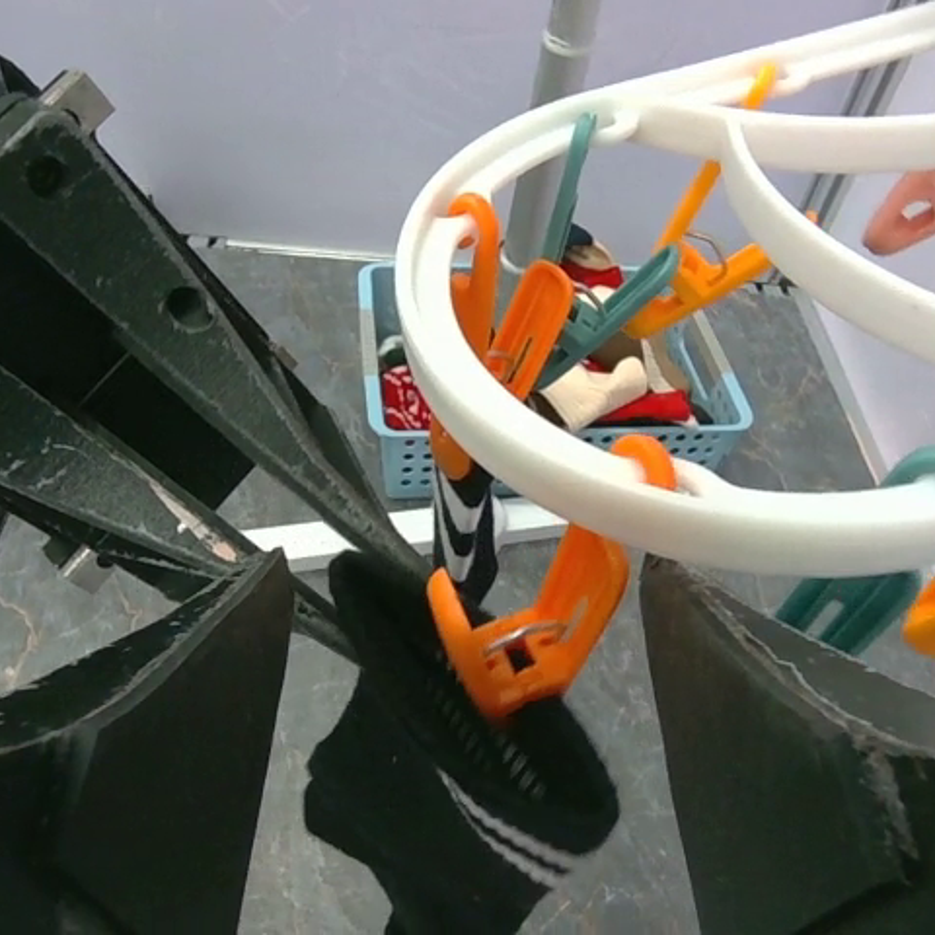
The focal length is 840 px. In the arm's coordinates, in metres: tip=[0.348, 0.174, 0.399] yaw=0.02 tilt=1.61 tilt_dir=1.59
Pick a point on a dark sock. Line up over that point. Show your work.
Dark sock: at (472, 782)
Spot straight below the gripper: (466, 564)
Gap right in the picture ≈ 0.007 m
Gap up in the picture ≈ -0.023 m
Picture right, in the arm's axes = (cos(yaw), sin(yaw)) = (cos(0.02), sin(0.02)) = (1.000, 0.020)
Picture up, in the arm's axes = (-sin(yaw), cos(yaw)) = (-0.020, 1.000)
Move = gap right × picture right + gap up × picture up = 0.007 × (1.000, 0.020) + (-0.023) × (-0.020, 1.000) = (0.007, -0.023) m
Goal = tip + move = (0.348, 0.174) + (0.007, -0.023) = (0.355, 0.151) m
Distance to move = √(0.007² + (-0.023)²) = 0.024 m
Lined up before the move (within 0.02 m)? 0.024 ≥ 0.02, so no
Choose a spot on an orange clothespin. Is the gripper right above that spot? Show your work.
Orange clothespin: at (532, 635)
Spot straight below the gripper: (466, 564)
Gap right in the picture ≈ 0.014 m
Gap up in the picture ≈ -0.008 m
Picture right, in the arm's axes = (cos(yaw), sin(yaw)) = (cos(0.02), sin(0.02)) = (1.000, 0.020)
Picture up, in the arm's axes = (-sin(yaw), cos(yaw)) = (-0.020, 1.000)
Move = gap right × picture right + gap up × picture up = 0.014 × (1.000, 0.020) + (-0.008) × (-0.020, 1.000) = (0.014, -0.008) m
Goal = tip + move = (0.348, 0.174) + (0.014, -0.008) = (0.362, 0.166) m
Distance to move = √(0.014² + (-0.008)²) = 0.016 m
Lined up (within 0.02 m)? 0.016 < 0.02, so yes
